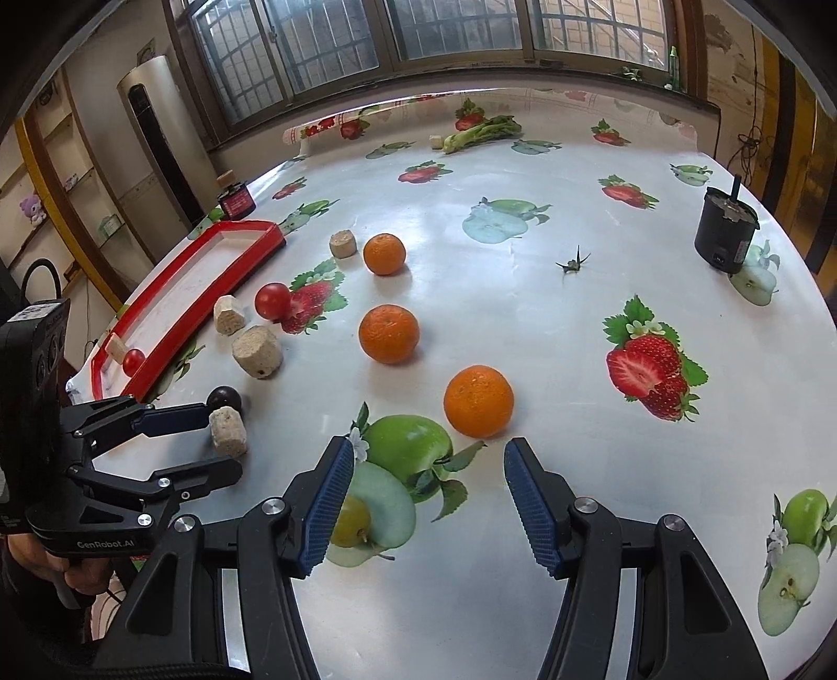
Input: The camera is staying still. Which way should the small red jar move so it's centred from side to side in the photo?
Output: right
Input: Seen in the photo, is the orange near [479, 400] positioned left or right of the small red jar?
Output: right
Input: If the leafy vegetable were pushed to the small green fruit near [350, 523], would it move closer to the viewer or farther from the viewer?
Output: closer
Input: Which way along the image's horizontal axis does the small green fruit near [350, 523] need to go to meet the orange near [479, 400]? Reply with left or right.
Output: right
